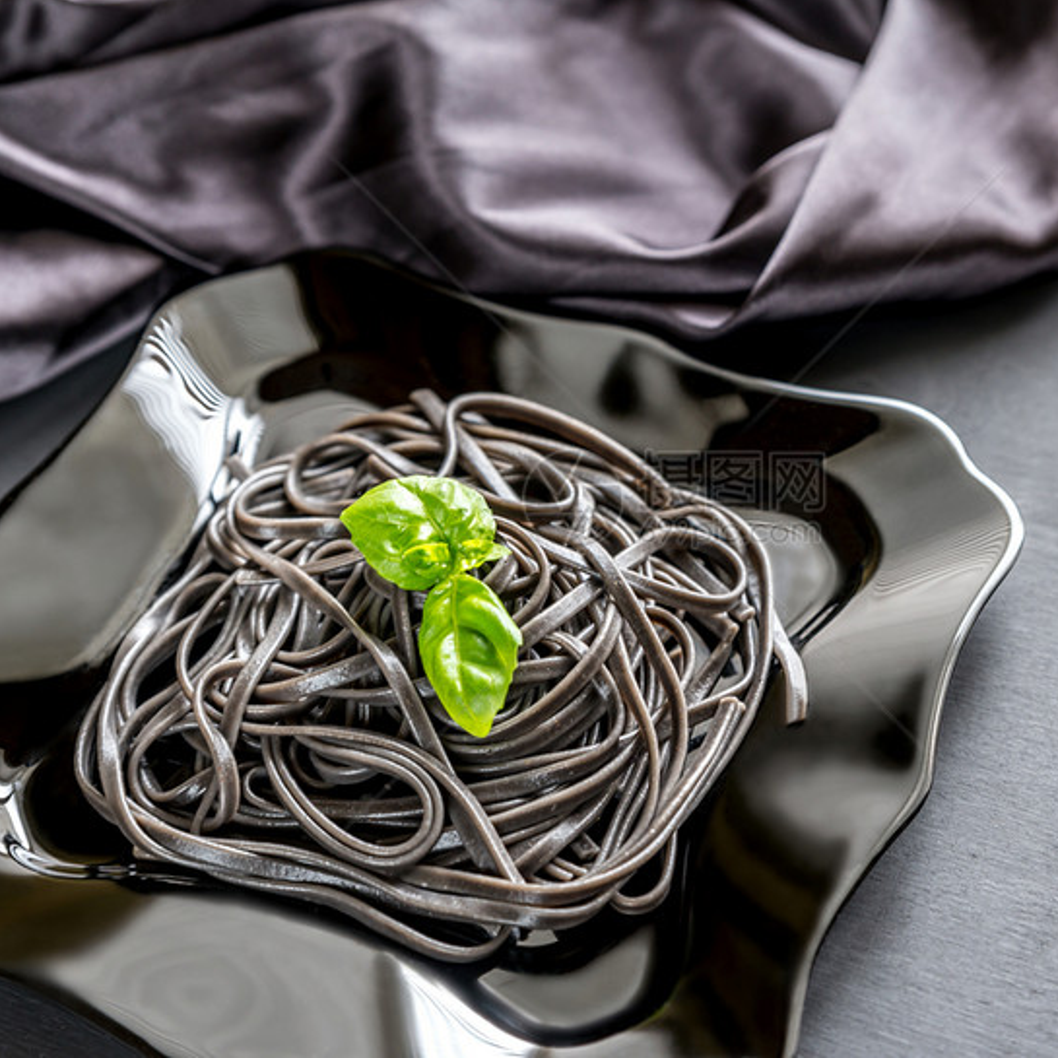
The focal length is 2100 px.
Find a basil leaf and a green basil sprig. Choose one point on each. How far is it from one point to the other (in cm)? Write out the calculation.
Basil leaf: at (468, 651), depth ≈ 46.0 cm
Green basil sprig: at (457, 600), depth ≈ 46.3 cm
Offset in the image plane ≈ 1.1 cm
Depth offset = 46.3 - 46.0 = 0.3 cm
Distance = √(offset in the image plane² + depth offset²) = √(1.1² + 0.3²) = 1.1 cm
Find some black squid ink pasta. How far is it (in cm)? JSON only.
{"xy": [356, 717], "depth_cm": 49.0}
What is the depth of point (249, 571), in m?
0.506
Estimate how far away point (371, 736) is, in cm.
47.8
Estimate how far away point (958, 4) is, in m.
0.615
